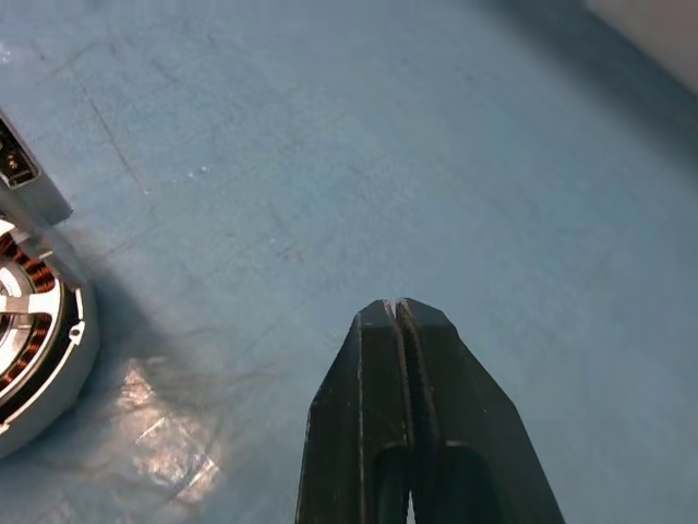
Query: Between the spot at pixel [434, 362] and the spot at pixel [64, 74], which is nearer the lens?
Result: spot at pixel [434, 362]
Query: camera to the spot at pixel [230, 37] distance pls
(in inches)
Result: 11.3
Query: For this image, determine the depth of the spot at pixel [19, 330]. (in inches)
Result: 5.9
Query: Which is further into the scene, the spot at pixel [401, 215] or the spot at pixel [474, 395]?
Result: spot at pixel [401, 215]
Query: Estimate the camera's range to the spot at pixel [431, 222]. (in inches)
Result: 10.1
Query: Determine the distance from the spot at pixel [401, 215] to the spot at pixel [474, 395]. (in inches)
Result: 7.5
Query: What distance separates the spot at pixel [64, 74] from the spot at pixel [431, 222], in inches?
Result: 8.7
